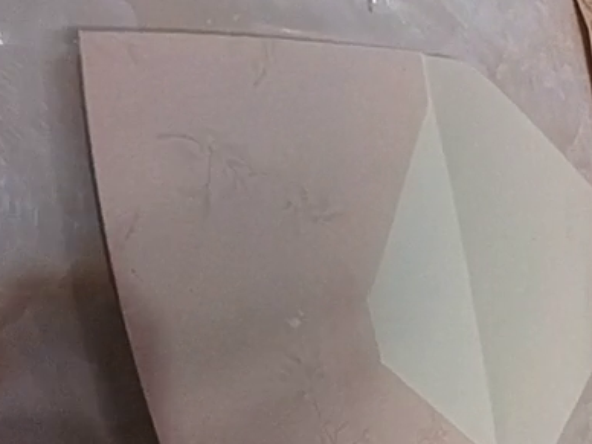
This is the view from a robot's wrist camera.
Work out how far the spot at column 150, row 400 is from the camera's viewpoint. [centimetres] ~11cm
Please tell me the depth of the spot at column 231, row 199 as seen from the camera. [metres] ~0.13m
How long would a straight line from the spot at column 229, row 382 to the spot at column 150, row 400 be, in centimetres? ~2cm
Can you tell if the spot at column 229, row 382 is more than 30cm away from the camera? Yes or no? No
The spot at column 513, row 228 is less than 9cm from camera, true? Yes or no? No
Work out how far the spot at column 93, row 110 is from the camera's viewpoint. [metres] ~0.12m
